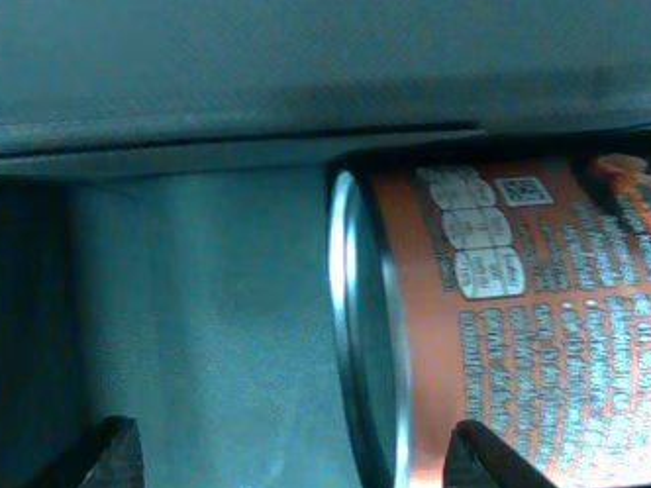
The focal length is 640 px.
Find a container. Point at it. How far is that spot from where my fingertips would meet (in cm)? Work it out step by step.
Where the fingertips would meet: pixel (282, 451), depth: about 9.5 cm
Container: pixel (630, 304), depth: about 9.8 cm
Ahead = object depth - fingertip depth = 9.8 - 9.5 = 0.3 cm
Right of the fingertips: about 5.4 cm
Down from the fingertips: about -2.2 cm
Total distance = sqrt(ahead^2 + right^2 + down^2) = sqrt(0.3^2 + 5.4^2 + (-2.2)^2) = 5.8 cm
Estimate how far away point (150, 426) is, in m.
0.16
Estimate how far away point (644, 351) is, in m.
0.10
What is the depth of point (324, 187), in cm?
16.0
